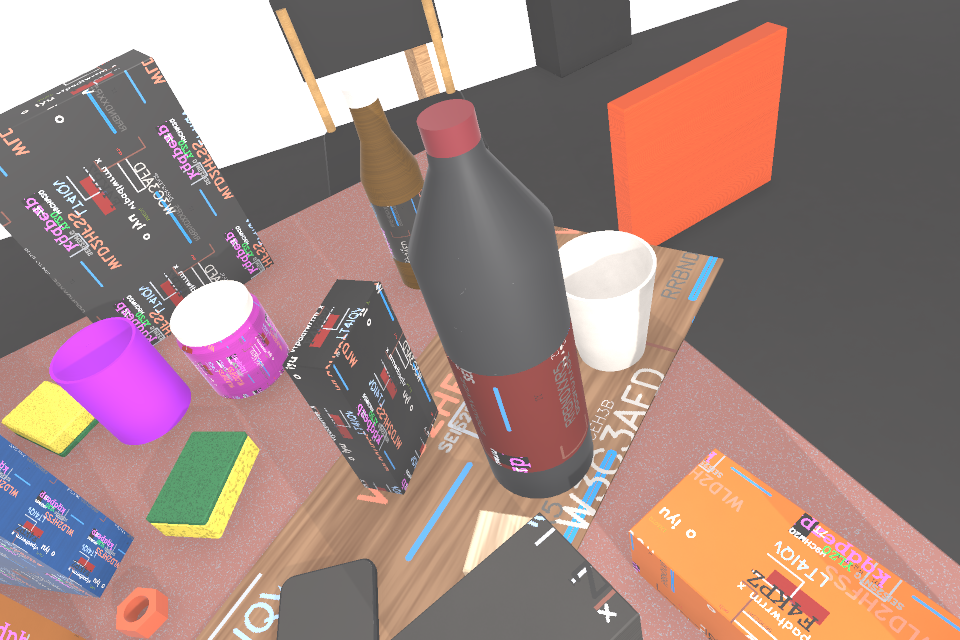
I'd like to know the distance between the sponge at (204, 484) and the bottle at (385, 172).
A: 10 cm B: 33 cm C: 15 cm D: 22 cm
B

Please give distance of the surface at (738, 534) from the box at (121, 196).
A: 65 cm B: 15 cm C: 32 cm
A

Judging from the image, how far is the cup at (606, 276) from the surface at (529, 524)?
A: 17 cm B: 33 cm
B

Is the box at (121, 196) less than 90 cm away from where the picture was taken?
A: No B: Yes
B

